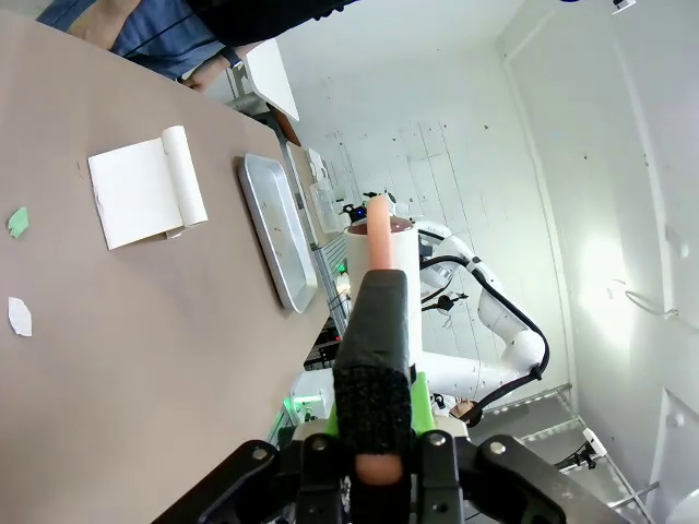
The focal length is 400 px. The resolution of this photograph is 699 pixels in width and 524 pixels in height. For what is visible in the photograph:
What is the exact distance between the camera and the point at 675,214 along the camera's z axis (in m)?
1.690

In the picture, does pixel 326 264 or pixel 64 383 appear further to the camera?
pixel 326 264

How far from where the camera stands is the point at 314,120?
3.687 meters

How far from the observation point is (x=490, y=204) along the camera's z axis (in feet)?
12.124

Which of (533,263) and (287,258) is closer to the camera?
(287,258)

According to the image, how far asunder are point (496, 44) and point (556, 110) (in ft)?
3.562

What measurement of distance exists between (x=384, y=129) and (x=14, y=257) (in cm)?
371.3

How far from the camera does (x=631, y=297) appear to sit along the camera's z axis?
7.712 ft

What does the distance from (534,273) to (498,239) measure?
52.6cm

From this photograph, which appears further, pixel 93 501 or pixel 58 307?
pixel 58 307

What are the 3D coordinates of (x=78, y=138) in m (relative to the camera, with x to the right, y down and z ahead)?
(-0.283, -0.136, 0.333)

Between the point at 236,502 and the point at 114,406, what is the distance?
0.998ft

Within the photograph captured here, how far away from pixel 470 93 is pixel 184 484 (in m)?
3.900

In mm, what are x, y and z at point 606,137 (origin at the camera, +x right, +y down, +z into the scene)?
(1723, -876, 2170)

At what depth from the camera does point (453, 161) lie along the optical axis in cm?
365.7

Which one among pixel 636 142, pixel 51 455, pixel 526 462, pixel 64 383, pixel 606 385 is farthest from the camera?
pixel 606 385

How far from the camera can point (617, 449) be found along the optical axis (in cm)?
290.0

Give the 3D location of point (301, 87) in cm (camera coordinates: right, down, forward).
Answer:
(-46.2, -176.7, 361.4)

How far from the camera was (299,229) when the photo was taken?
106.3 cm

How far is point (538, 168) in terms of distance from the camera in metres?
3.432

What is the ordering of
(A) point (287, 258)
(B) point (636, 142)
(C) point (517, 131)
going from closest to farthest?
1. (A) point (287, 258)
2. (B) point (636, 142)
3. (C) point (517, 131)

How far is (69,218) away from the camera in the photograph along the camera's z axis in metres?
0.308

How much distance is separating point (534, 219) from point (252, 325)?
3650 mm
